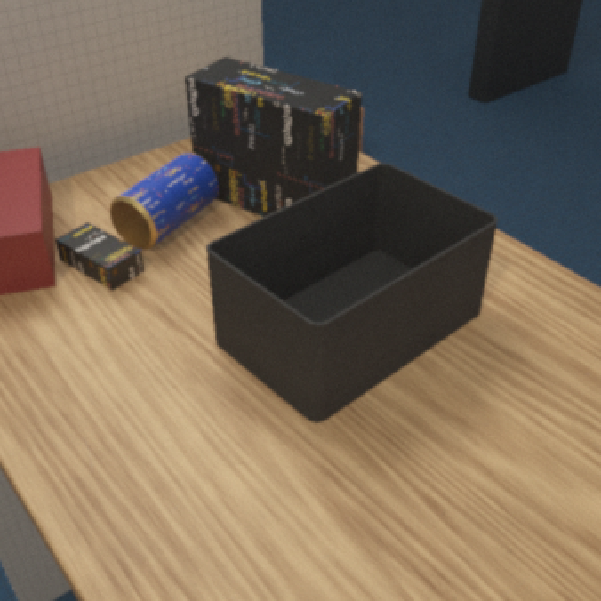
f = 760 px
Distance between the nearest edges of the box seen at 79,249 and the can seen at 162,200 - 17 millimeters
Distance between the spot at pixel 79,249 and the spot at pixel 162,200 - 104 millimeters
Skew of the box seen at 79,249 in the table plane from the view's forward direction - 51 deg
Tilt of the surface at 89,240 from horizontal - 0 deg
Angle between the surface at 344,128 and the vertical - 0 deg
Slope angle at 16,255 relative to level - 90 deg
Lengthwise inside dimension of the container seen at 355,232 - 226 millimeters
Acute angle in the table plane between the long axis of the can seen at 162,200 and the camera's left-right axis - 59 deg
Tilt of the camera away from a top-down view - 52 deg
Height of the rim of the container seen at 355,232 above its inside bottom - 107 millimeters
